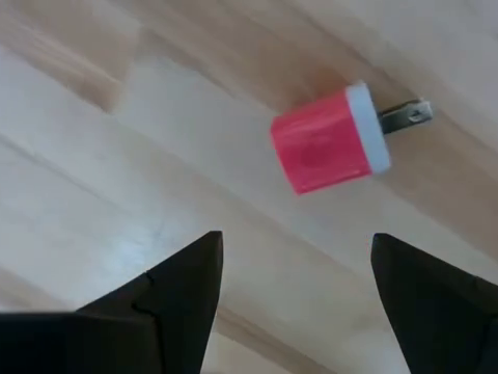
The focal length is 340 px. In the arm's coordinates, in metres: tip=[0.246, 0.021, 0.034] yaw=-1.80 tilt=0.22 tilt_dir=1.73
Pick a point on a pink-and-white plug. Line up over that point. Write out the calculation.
Pink-and-white plug: pixel (327, 135)
Spot straight below the gripper: (310, 188)
Error right in the image ≈ 0.006 m
Error up in the image ≈ 0.033 m
Image right, in the arm's axes = (cos(yaw), sin(yaw)) = (cos(-1.80), sin(-1.80)) = (-0.227, -0.974)
Image up, in the arm's axes = (-sin(yaw), cos(yaw)) = (0.974, -0.227)
Move = error right * image right + error up * image up = 0.006 * (-0.227, -0.974) + 0.033 * (0.974, -0.227) = (0.031, -0.013) m
New position = tip + move = (0.246, 0.021) + (0.031, -0.013) = (0.277, 0.008) m
Distance to move = sqrt(0.031^2 + (-0.013)^2) = 0.034 m
Lined up before moving (within 0.02 m)? 0.034 >= 0.02, so no
